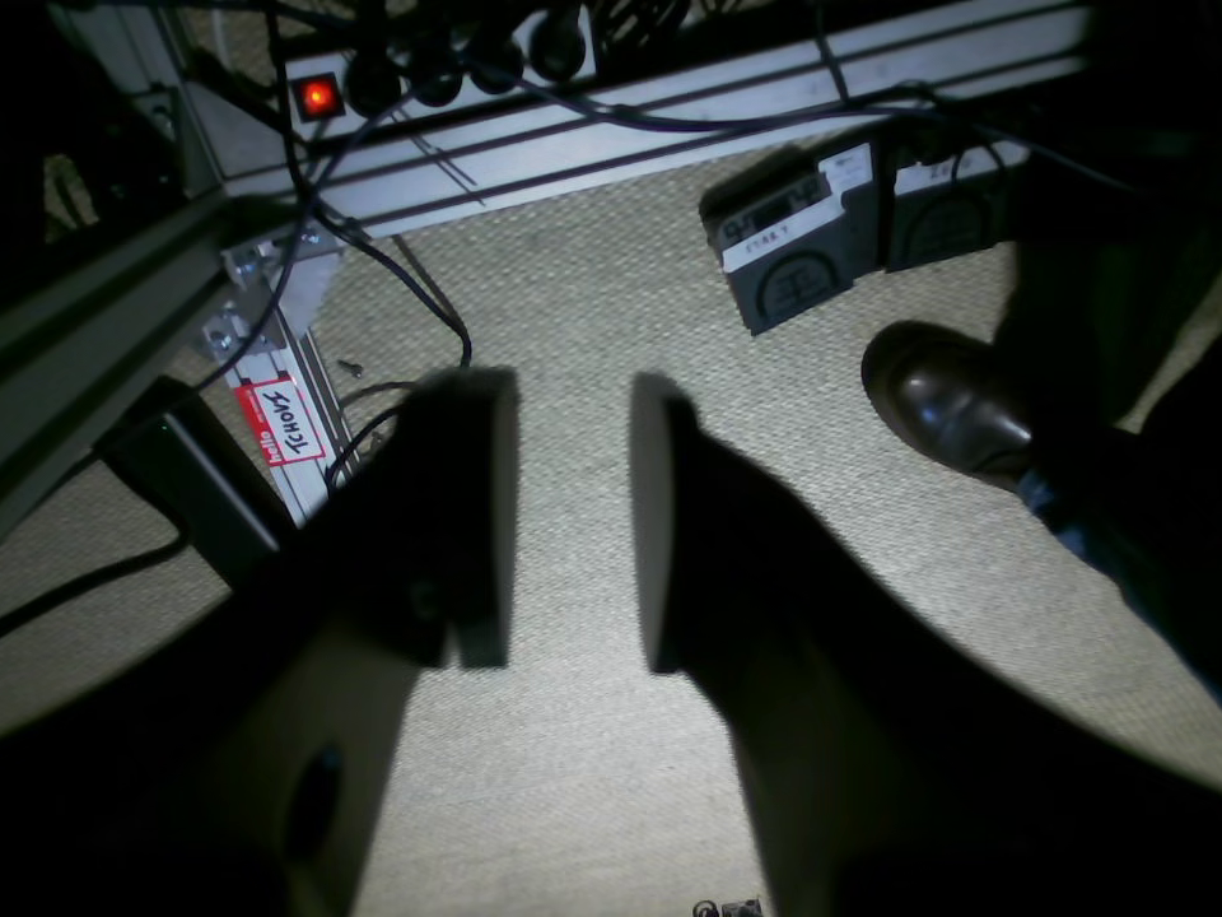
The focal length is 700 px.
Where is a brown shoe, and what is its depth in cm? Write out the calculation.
Position in the image: (947, 400)
Edges: (862, 360), (1035, 434)
Size in pixels = sqrt((1035 - 862)^2 + (434 - 360)^2) = 188 px
Real size ≈ 16.6 cm
Depth = focal length * real size / size in pixels = 700 * 16.6 / 188 = 61.8 cm
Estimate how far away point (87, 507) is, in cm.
77.0
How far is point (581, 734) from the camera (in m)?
0.912
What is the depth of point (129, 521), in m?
0.781
